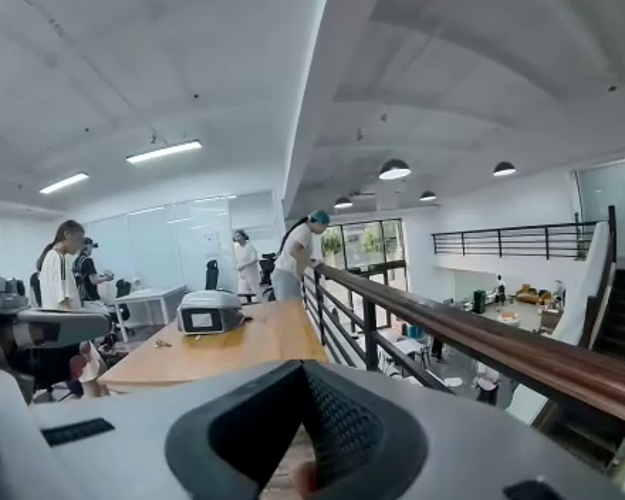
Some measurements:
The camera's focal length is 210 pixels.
How far into the scene is pixel (266, 189), counting from the camera?
(a) 2.78 m (b) 4.00 m
b
the depth at pixel (216, 235)?
(a) 3.88 m (b) 7.73 m
a
Which is at a greater distance from the camera, pixel (424, 264) or pixel (296, 152)?
(a) pixel (424, 264) (b) pixel (296, 152)
a
I'm checking: pixel (365, 301) further than 2.3 m from the camera?
(a) No (b) Yes
a
Please tell me whether pixel (144, 111) or pixel (409, 316) is farther from the camera.
(a) pixel (144, 111) (b) pixel (409, 316)
a
How much distance lies between pixel (144, 111) and pixel (216, 235), point to point?
(a) 4.53 m (b) 2.50 m (c) 1.38 m (d) 8.20 m
b
